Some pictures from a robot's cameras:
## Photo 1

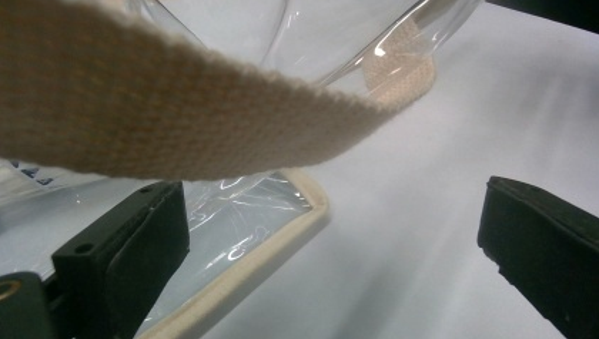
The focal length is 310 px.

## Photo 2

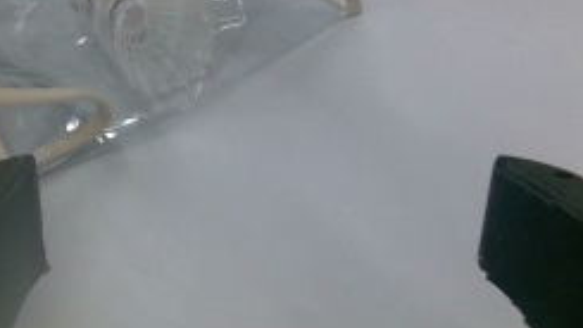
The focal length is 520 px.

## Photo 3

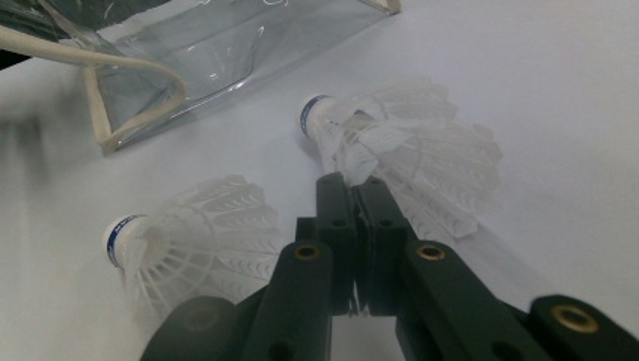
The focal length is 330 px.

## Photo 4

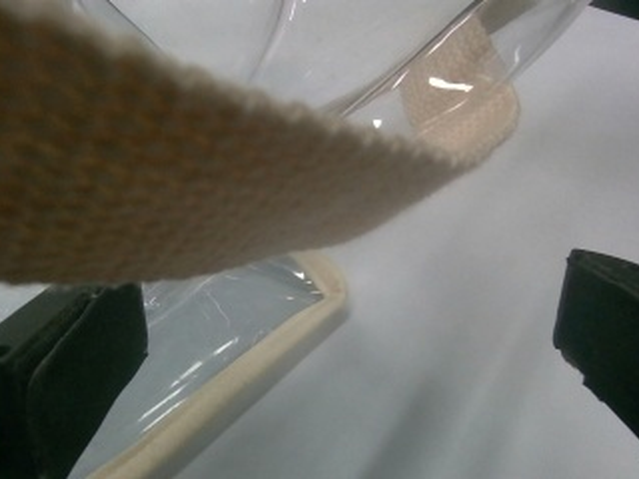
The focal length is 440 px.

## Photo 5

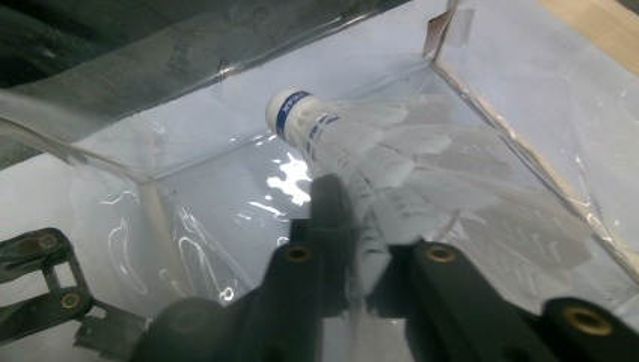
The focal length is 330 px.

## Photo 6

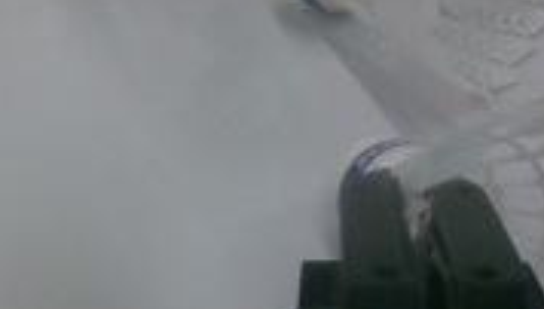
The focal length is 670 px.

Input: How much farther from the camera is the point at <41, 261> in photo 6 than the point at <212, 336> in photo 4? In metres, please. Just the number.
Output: 0.031
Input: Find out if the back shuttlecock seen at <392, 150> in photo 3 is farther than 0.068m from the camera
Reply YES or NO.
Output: YES.
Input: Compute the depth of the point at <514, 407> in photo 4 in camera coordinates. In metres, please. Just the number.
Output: 0.152
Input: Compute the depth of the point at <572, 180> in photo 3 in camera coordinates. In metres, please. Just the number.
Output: 0.139
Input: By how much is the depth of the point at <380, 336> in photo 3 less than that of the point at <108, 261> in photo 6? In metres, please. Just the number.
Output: 0.058
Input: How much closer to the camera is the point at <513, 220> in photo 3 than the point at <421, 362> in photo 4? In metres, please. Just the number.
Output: 0.026
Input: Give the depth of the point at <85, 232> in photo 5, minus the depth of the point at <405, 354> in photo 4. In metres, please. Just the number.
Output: 0.052
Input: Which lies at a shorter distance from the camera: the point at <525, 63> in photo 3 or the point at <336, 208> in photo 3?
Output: point at <336, 208> in photo 3
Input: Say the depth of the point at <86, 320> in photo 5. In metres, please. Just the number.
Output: 0.112
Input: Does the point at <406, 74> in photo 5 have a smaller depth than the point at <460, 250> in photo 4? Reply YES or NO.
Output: NO.
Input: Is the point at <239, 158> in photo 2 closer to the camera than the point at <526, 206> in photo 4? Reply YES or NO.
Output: NO.
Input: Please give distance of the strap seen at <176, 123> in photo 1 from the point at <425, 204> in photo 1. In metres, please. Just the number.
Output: 0.169
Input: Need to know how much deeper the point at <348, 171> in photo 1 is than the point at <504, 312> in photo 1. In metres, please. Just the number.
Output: 0.057
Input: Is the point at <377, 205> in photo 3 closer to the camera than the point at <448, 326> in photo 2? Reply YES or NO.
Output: YES.
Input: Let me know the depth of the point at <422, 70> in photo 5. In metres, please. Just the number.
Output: 0.267
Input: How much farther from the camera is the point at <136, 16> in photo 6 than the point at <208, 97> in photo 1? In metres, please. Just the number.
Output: 0.180
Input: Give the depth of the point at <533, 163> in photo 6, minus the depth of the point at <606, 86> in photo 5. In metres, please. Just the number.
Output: -0.116
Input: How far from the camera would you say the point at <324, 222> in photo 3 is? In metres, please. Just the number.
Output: 0.080
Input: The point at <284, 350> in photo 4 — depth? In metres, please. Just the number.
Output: 0.144
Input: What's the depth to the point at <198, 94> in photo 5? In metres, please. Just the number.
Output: 0.262
